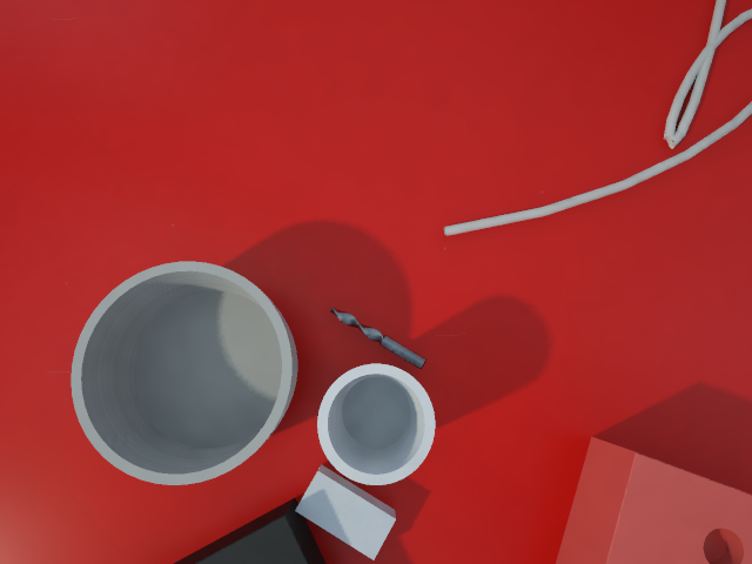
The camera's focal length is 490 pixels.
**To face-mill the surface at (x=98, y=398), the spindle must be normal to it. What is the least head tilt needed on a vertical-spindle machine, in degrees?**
86

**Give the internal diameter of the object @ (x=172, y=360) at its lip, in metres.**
0.097

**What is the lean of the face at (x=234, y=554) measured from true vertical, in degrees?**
90

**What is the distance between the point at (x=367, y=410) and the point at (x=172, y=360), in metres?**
0.116

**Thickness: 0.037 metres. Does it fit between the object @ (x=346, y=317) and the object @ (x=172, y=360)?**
Nope

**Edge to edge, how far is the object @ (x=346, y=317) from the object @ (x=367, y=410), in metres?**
0.010

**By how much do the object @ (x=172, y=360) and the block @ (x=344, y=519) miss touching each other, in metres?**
0.032

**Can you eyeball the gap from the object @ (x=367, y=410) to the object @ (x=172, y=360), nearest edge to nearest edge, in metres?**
0.017

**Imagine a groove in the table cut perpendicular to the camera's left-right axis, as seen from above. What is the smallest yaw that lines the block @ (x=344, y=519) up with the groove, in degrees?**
61

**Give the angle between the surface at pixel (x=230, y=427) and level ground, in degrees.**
0

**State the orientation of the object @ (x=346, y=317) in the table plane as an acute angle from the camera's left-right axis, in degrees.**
31

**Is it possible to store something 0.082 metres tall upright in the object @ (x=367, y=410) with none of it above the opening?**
Nope

